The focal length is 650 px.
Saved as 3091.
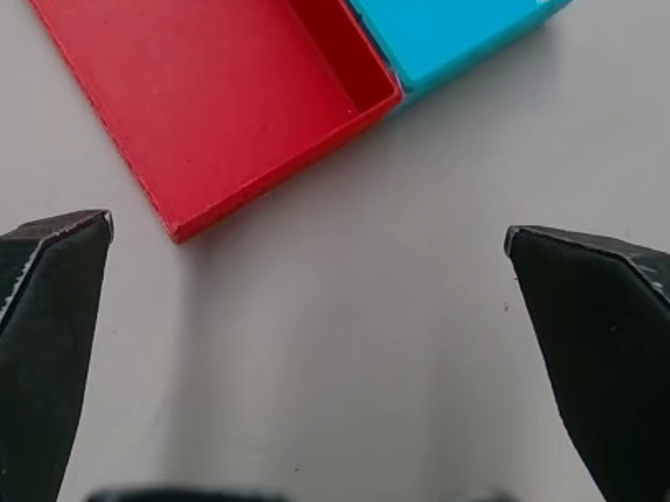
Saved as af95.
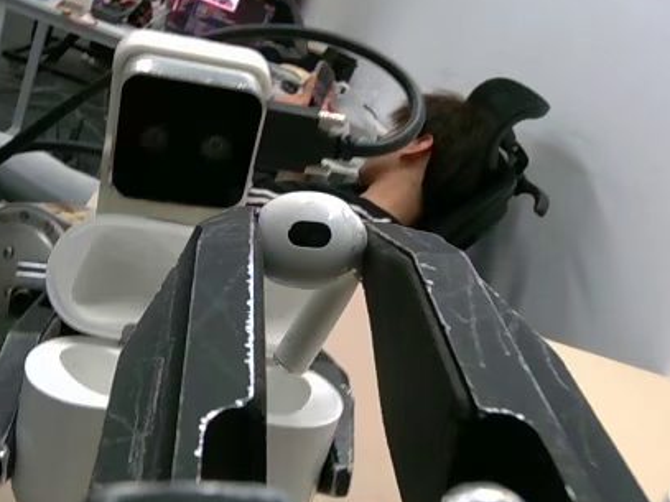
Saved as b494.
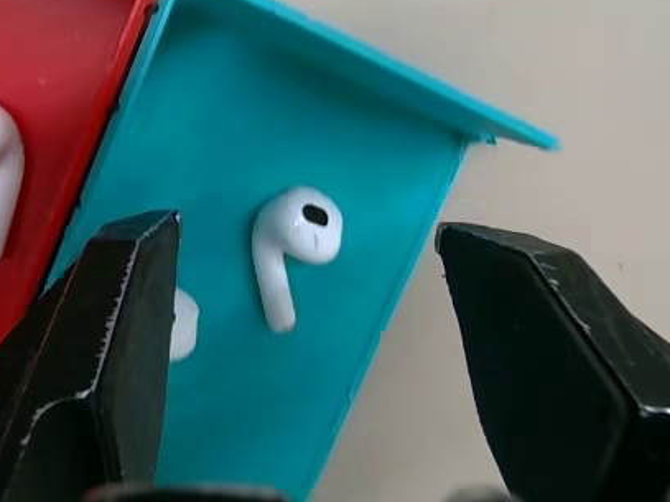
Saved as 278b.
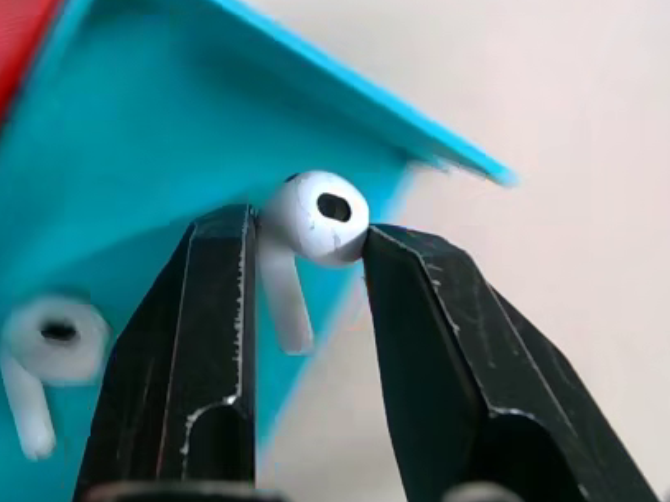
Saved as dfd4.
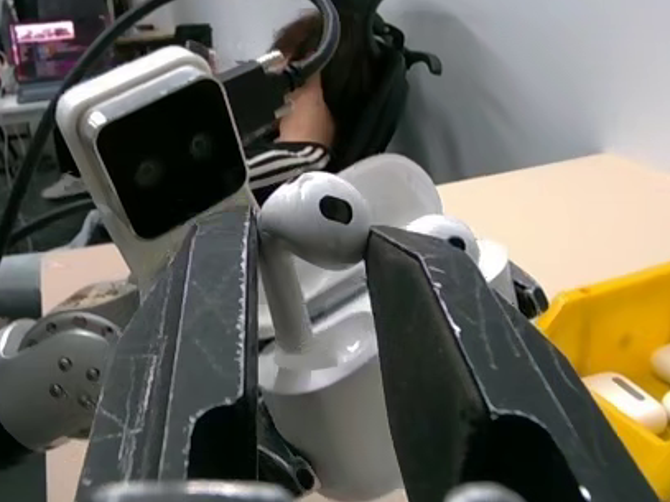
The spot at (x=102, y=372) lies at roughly 25.1cm from the camera.
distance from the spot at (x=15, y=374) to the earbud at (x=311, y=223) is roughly 20.3cm
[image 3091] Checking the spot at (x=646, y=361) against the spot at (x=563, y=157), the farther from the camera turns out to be the spot at (x=563, y=157).
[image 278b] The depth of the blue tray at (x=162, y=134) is 10.8cm.
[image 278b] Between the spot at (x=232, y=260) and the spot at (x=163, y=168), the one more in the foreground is the spot at (x=232, y=260).
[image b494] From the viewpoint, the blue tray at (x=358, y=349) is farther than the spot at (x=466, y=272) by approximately 4.0cm.
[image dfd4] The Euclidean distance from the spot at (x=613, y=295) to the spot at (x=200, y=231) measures 39.2cm.
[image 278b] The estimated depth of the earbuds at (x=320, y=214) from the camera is 9.9cm.
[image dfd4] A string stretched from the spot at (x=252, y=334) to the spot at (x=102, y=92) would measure 13.3cm.
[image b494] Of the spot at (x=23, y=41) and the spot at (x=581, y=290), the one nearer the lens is the spot at (x=581, y=290).
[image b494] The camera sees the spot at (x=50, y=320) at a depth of 6.7cm.
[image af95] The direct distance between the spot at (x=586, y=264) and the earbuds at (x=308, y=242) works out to 107.5cm.
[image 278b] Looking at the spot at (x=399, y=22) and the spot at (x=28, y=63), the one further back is the spot at (x=399, y=22).
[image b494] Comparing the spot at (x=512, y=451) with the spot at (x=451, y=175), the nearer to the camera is the spot at (x=512, y=451).
